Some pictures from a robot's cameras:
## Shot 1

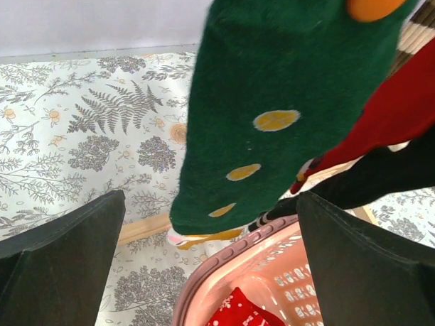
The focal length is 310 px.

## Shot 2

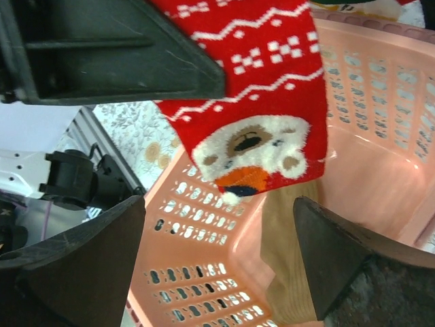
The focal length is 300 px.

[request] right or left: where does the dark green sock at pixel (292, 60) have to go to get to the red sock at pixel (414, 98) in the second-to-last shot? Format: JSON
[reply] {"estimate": "right"}
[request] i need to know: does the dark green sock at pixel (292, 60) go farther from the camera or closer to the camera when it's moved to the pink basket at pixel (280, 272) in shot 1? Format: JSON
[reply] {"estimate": "farther"}
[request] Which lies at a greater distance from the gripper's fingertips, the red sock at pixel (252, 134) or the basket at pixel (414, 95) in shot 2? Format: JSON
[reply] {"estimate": "basket"}
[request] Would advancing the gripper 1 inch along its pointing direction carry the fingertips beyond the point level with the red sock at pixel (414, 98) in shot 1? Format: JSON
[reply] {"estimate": false}
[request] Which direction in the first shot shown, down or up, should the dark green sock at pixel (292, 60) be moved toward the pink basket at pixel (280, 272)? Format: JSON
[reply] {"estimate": "down"}
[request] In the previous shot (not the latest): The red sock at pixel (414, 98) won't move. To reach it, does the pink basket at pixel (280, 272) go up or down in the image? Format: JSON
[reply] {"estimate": "up"}
